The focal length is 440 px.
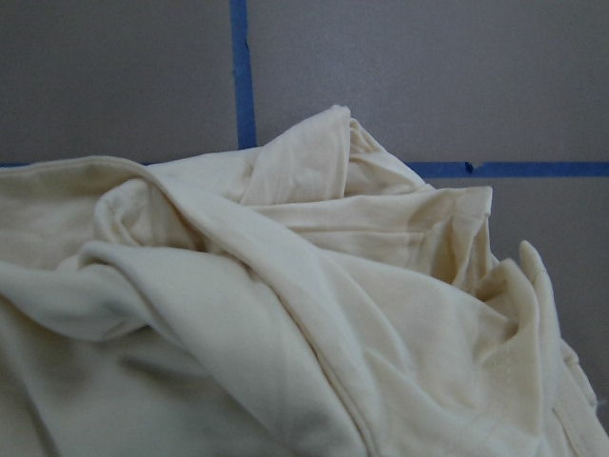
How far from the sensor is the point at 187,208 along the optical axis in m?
0.169

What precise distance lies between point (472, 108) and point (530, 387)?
0.169 metres

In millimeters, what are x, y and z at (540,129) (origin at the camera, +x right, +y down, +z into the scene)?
(148, -61, 276)

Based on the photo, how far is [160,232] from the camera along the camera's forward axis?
17.6 cm

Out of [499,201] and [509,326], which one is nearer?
[509,326]

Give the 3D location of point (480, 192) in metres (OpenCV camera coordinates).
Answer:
(0.086, -0.017, 0.216)

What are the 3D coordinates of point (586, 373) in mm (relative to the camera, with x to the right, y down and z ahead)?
(149, 78, 233)

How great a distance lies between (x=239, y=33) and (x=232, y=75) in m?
0.030

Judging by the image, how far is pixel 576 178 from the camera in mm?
270

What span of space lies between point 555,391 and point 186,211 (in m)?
0.176

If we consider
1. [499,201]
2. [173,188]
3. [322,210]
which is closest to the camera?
[173,188]

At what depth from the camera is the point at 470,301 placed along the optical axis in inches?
7.44

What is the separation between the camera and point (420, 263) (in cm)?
22.0

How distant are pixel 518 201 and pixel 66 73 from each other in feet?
0.863

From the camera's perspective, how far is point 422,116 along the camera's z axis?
0.265 metres

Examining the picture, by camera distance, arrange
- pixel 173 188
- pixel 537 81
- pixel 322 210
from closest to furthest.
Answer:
pixel 173 188
pixel 322 210
pixel 537 81

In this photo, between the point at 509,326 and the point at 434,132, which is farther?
the point at 434,132

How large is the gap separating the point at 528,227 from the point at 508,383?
0.359 ft

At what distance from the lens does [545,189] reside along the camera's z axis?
0.865 feet

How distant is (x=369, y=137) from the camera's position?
0.792 ft

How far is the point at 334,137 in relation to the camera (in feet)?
0.721

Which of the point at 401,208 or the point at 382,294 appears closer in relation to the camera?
the point at 382,294

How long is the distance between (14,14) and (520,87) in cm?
30.4
